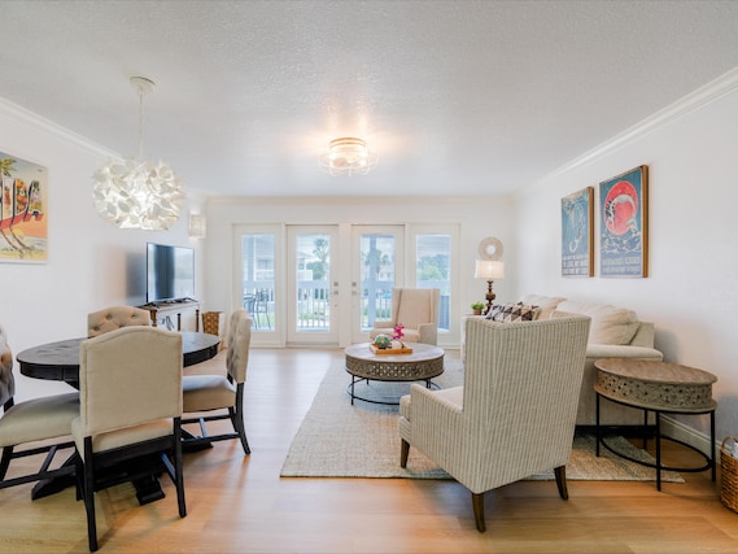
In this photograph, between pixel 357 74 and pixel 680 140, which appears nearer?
pixel 357 74

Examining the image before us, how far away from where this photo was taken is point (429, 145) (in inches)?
133

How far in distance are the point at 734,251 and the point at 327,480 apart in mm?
2807

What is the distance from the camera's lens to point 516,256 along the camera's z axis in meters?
5.56

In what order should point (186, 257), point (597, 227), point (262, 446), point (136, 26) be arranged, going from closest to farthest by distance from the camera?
point (136, 26) → point (262, 446) → point (597, 227) → point (186, 257)

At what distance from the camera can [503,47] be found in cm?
189

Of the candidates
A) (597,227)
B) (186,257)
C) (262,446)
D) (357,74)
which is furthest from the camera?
(186,257)

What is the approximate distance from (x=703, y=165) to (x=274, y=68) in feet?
9.28

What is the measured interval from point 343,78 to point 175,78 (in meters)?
0.99

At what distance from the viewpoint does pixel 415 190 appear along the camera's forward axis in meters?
5.22

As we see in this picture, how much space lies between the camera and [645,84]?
7.65ft

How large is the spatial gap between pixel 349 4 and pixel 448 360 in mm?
4229

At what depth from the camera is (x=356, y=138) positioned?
3.09 meters

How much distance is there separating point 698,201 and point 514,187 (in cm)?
268

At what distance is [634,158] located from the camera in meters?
3.14

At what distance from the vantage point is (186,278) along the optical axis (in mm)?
4804

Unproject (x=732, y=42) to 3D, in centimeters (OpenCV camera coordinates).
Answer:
(182, -118, 191)

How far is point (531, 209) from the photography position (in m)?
5.10

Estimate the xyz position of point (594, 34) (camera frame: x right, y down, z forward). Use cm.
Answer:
(108, -117, 181)

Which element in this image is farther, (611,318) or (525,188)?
(525,188)

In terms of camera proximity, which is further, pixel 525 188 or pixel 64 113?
pixel 525 188

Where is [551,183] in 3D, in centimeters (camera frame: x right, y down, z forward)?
(220, -113, 451)

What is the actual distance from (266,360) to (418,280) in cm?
256
